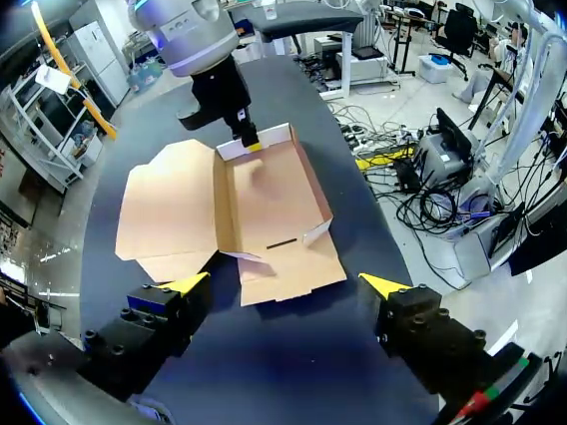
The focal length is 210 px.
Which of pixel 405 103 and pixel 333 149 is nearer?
pixel 333 149

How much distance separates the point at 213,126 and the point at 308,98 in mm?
234

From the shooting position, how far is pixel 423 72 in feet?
5.13

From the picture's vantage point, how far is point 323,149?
14.23 inches

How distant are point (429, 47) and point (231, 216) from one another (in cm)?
422.8

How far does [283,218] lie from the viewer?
0.31 meters

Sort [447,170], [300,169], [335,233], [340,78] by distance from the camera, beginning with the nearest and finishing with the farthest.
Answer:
[335,233], [300,169], [447,170], [340,78]

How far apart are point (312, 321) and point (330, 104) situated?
5.575 feet

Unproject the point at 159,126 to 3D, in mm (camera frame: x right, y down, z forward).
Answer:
(-364, -247, 501)

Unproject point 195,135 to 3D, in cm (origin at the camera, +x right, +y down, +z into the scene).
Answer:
(-20.8, -18.0, 44.1)

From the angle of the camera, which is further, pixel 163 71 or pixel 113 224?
pixel 163 71

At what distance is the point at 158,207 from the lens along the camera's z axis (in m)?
0.28

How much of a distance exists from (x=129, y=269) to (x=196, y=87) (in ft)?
1.12

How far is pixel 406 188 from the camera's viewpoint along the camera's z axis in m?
0.98

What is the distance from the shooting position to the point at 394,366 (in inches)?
7.62

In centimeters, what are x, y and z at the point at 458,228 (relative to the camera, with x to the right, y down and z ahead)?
(87.9, 9.8, 78.9)

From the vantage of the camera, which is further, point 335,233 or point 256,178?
point 256,178

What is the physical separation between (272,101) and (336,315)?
45.8 cm

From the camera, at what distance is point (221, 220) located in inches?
11.67

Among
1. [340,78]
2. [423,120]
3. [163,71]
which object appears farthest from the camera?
[163,71]

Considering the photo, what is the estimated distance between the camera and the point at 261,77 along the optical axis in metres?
0.52

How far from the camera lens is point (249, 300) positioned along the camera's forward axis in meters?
0.24

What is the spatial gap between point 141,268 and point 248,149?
30.0 centimetres
